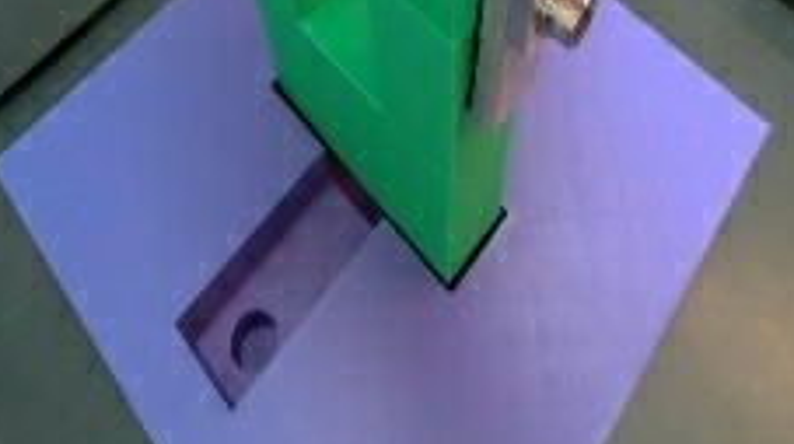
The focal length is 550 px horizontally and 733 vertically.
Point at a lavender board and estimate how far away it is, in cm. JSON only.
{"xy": [410, 438], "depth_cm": 18.3}
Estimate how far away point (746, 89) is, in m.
0.297
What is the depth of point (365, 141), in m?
0.191
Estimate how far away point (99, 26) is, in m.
0.320
